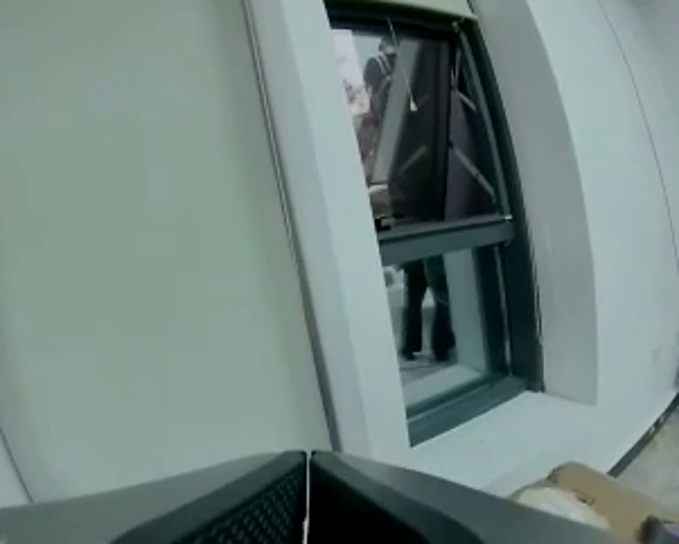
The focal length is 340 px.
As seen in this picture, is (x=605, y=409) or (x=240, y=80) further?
(x=605, y=409)

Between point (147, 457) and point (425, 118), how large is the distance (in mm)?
1350

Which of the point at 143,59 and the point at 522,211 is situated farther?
the point at 522,211

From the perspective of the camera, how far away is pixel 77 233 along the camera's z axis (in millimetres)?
610

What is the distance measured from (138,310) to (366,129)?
0.861 m

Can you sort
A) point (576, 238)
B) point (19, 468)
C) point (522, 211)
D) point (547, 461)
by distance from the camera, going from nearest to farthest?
1. point (19, 468)
2. point (547, 461)
3. point (576, 238)
4. point (522, 211)

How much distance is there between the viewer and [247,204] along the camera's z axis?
29.35 inches

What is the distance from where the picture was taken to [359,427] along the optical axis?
66.8 centimetres

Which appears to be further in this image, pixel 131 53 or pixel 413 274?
pixel 413 274

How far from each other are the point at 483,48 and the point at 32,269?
153.1cm

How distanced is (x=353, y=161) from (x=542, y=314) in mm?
947

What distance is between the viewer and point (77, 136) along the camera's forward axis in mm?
609

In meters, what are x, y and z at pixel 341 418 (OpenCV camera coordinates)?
(0.008, 0.345, 0.758)

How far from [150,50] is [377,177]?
0.750m

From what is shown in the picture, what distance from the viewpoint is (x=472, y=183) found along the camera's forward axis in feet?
4.194

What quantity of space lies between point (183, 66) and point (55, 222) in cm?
46.0

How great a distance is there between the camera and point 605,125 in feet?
3.371

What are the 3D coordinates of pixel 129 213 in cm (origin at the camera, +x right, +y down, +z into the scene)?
(-44.7, -13.2, 65.2)

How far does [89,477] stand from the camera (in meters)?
0.584

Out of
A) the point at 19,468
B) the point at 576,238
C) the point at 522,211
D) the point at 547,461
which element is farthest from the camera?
the point at 522,211

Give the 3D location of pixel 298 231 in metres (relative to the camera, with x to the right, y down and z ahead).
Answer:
(-0.090, -0.092, 0.756)

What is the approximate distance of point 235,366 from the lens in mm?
725

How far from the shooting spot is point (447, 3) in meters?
1.030
